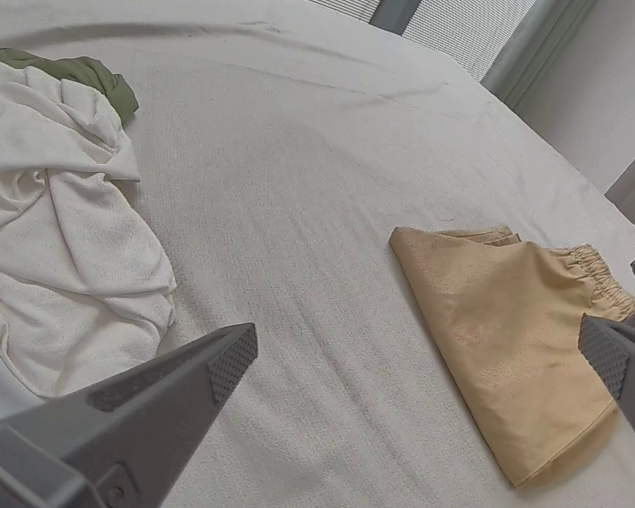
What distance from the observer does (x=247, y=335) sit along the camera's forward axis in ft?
0.342

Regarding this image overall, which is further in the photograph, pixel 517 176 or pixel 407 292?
pixel 517 176

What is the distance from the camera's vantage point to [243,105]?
412mm

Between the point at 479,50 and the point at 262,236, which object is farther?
the point at 479,50

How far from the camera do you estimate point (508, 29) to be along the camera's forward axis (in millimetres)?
1343

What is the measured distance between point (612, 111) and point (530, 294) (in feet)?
5.997

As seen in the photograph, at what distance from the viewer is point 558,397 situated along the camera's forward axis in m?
0.257

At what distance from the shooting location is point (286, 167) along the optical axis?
1.229 ft

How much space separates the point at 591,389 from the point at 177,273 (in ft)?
1.201

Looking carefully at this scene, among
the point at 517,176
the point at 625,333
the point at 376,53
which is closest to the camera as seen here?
the point at 625,333

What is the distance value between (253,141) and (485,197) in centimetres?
36.9

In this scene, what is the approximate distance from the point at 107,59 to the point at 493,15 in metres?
1.702

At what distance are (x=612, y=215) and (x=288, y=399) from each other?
1.015 m

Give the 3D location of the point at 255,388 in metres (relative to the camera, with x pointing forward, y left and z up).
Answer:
(0.231, 0.042, -0.088)

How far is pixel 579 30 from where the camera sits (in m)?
1.291

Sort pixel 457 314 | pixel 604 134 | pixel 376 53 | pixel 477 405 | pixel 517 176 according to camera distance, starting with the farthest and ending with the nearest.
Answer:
pixel 604 134, pixel 376 53, pixel 517 176, pixel 457 314, pixel 477 405

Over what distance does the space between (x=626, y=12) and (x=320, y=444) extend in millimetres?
2278

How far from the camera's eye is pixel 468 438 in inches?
9.83

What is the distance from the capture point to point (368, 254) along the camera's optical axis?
0.343 metres

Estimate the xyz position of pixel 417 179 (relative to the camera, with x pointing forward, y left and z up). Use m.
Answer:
(0.466, -0.140, 0.103)

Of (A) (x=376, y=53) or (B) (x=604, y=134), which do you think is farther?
(B) (x=604, y=134)

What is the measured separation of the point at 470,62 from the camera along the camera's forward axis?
1.465 metres

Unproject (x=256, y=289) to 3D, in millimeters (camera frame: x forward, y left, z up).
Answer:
(277, 47, -28)
